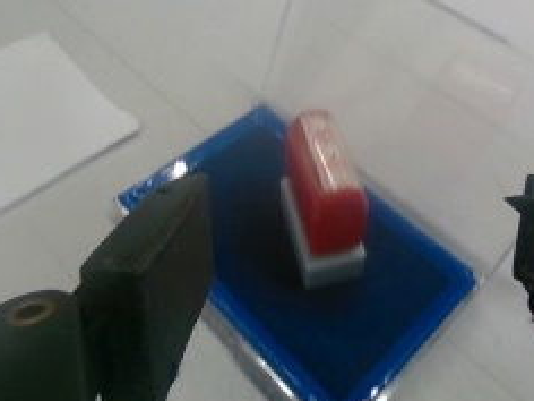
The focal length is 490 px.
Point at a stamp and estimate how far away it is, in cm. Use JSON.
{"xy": [326, 186], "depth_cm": 15.9}
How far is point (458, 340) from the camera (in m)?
0.198
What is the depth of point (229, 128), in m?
0.237
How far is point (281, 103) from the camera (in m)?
0.271
